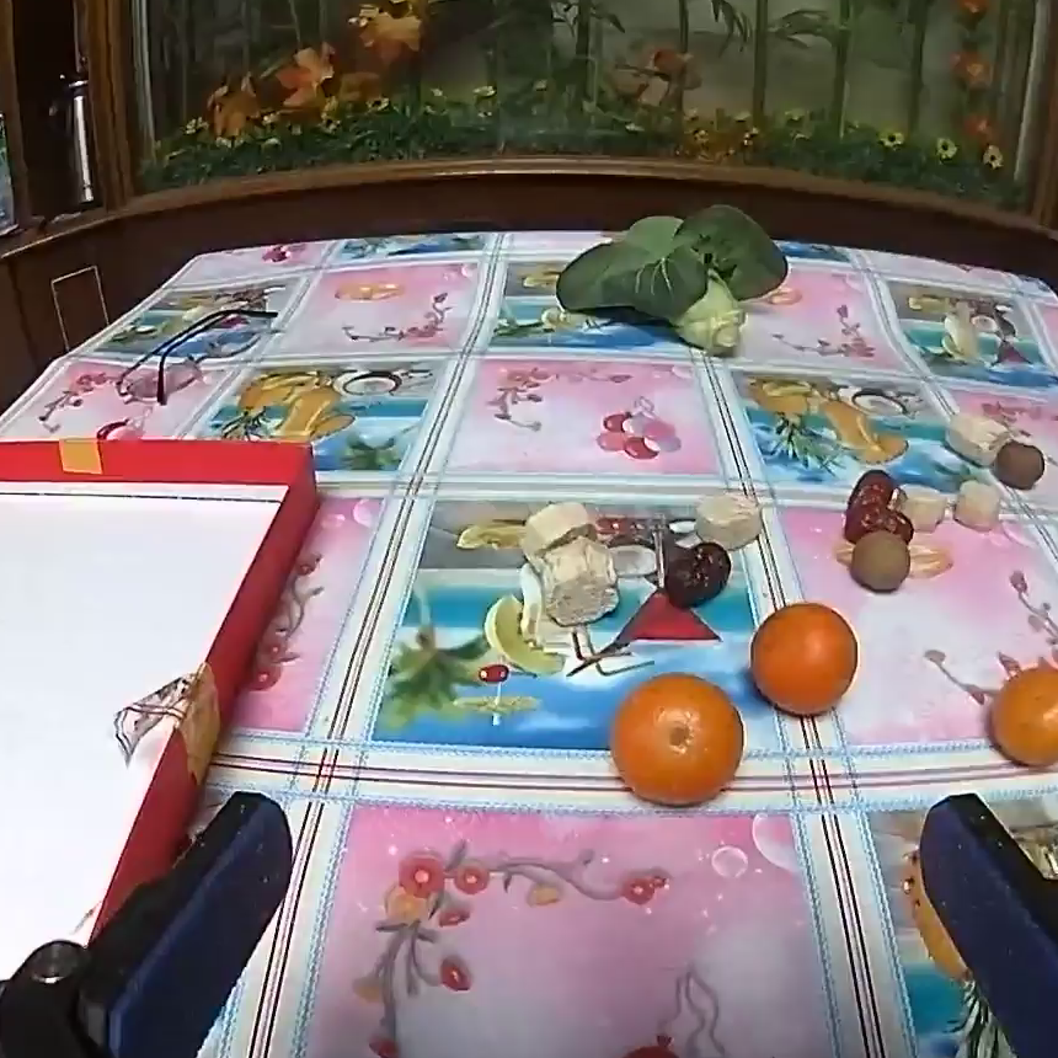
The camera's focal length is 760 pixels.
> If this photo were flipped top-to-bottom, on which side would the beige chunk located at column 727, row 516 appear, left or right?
right
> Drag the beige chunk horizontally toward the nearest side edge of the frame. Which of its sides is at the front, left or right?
right
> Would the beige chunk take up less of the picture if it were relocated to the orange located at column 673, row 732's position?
no
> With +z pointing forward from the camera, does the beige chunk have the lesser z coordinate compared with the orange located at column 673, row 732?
no
